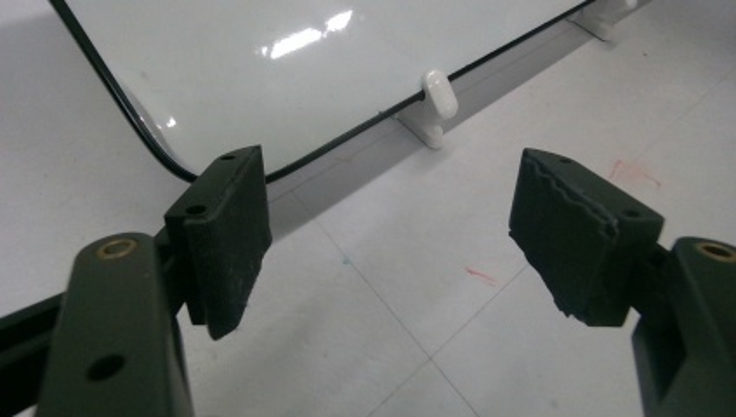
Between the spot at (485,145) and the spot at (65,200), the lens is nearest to the spot at (65,200).
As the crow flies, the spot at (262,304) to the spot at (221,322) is 6.7 cm.
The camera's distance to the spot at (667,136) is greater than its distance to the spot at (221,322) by 13.8 cm.
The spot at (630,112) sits 22.6 cm from the camera.
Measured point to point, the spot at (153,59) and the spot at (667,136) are 26.3 cm apart.
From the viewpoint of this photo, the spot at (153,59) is 11.8 cm away.
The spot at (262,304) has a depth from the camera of 14.5 cm.
